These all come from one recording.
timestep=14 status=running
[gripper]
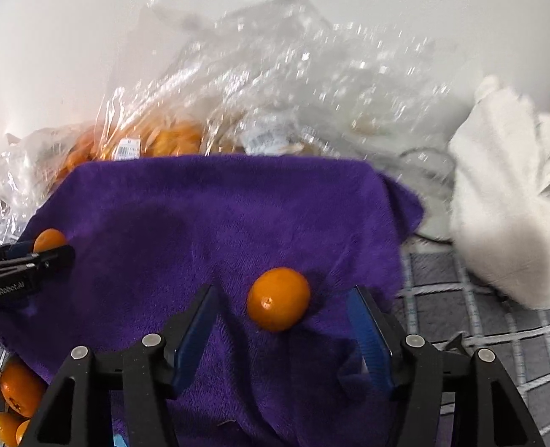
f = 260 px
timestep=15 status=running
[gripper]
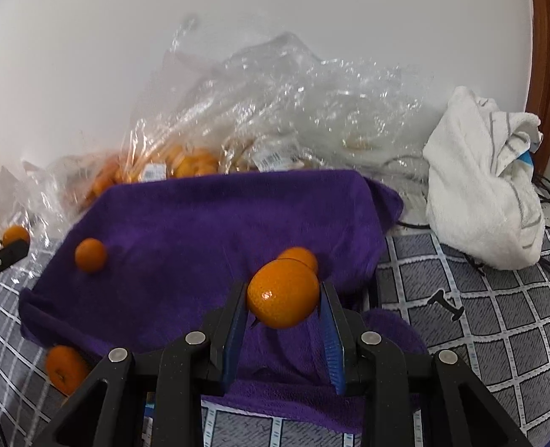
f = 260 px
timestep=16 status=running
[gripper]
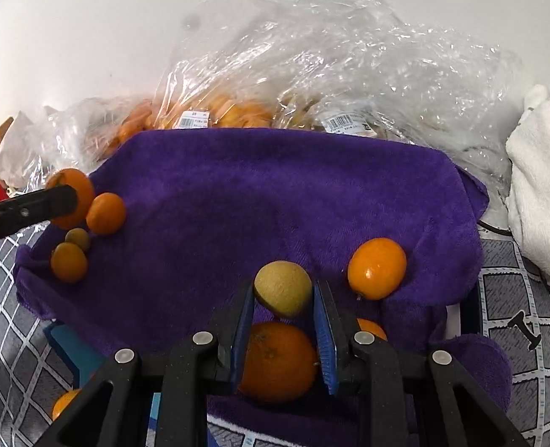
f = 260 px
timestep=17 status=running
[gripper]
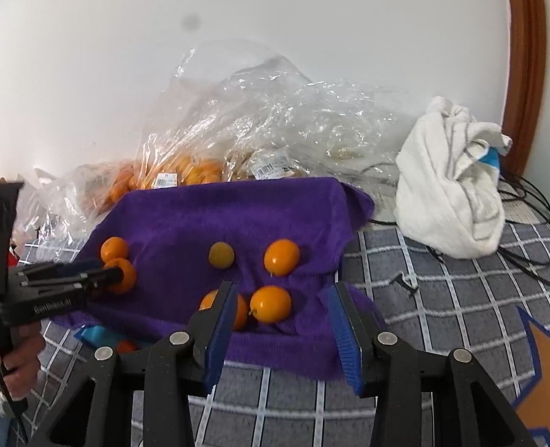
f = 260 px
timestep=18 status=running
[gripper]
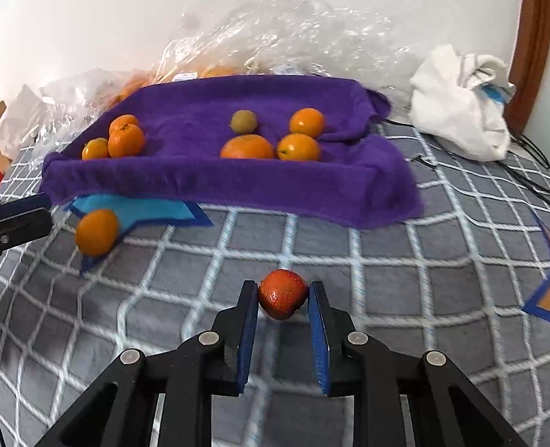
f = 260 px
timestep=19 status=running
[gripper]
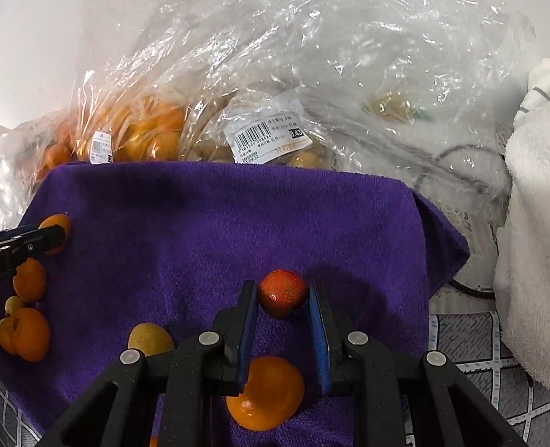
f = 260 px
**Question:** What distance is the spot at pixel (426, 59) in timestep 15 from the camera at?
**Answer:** approximately 0.273 m

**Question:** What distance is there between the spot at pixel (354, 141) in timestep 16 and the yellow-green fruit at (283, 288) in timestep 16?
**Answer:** approximately 0.144 m

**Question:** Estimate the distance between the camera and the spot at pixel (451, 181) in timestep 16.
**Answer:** approximately 0.156 m

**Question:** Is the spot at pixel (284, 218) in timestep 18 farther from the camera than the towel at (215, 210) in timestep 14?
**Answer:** no

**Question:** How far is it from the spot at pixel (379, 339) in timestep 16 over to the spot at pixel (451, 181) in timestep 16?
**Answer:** approximately 0.141 m

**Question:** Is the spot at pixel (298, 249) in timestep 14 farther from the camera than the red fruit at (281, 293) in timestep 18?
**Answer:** yes

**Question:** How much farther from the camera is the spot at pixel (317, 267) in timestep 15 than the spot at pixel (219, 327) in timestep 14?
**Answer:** 0.043 m

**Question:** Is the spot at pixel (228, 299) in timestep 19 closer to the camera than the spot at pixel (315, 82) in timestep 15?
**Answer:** yes

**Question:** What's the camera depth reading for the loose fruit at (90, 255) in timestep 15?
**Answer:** approximately 0.224 m

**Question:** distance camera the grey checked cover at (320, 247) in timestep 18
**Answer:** approximately 0.161 m

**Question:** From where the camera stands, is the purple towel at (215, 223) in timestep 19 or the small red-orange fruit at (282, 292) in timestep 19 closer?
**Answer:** the small red-orange fruit

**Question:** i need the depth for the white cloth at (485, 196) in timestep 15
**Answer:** approximately 0.152 m

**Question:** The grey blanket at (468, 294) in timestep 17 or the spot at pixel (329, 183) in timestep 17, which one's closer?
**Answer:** the grey blanket at (468, 294) in timestep 17

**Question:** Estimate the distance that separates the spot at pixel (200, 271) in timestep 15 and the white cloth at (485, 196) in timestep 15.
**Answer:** approximately 0.245 m

